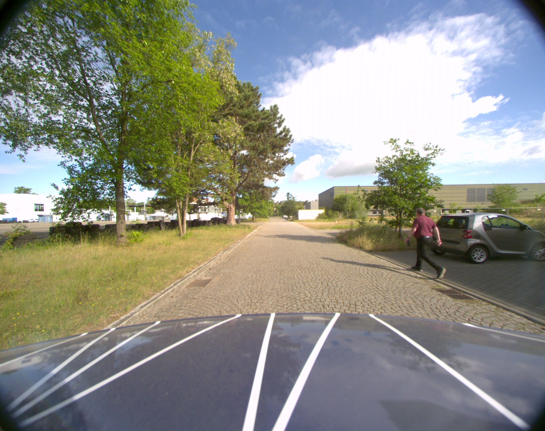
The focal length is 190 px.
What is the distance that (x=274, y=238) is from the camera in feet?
44.3

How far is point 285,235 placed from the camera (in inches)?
622

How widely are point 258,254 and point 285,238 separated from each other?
5390 mm

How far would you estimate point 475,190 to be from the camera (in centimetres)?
6016

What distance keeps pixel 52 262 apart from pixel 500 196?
7294 centimetres

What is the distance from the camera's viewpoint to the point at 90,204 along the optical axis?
878cm

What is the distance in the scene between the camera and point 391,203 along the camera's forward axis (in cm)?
934

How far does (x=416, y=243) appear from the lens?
515 cm

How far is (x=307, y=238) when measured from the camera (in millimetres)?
13537

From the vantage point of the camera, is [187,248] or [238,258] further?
[187,248]

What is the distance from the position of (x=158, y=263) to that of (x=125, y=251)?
240 cm

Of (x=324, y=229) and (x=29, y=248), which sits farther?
(x=324, y=229)

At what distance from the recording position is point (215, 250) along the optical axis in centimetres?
839

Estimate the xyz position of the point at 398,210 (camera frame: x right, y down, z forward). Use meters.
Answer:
(5.91, -0.33, 9.04)

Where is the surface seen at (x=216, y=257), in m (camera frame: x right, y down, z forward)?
(-2.24, 1.57, 7.54)

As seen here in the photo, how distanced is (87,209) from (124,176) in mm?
3464

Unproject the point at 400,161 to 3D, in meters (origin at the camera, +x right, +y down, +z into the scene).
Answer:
(6.43, -2.87, 9.72)

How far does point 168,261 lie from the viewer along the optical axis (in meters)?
6.08

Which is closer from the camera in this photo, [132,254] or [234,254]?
[132,254]

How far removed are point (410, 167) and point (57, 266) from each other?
1346 centimetres

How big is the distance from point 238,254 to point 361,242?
6.03m

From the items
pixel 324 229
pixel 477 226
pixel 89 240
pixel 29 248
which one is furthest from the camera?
pixel 324 229

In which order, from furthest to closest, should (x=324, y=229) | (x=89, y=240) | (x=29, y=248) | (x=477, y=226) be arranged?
(x=324, y=229) > (x=89, y=240) > (x=29, y=248) > (x=477, y=226)
